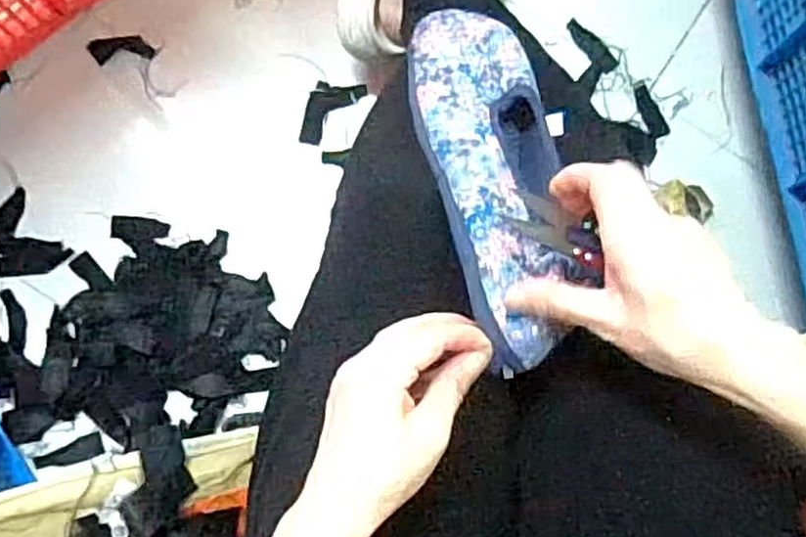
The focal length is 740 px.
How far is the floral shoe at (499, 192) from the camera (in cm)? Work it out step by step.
Edge pixels: (446, 9), (545, 360)
True span across the line of sight ≈ 23.2 cm
Apparent span = √((545 - 446)² + (360 - 9)²) = 365 px
Depth = focal length × true span / apparent span = 740 × 23.2 / 365 = 47.0 cm
